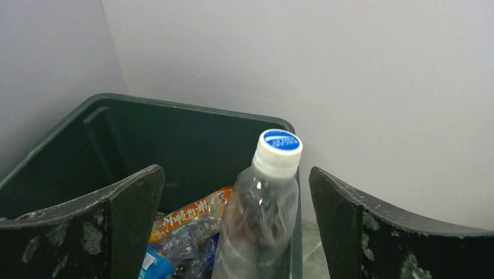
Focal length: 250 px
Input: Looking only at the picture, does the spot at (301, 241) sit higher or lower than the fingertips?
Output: In the picture, the spot at (301, 241) appears lower than the fingertips.
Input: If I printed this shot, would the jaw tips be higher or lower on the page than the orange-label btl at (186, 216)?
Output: In the shot, the jaw tips appear higher than the orange-label btl at (186, 216).
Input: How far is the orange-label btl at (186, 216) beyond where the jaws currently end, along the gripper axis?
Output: Roughly 2.7 inches ahead of the tips.
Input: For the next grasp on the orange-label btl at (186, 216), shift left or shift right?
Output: Left, that's it.
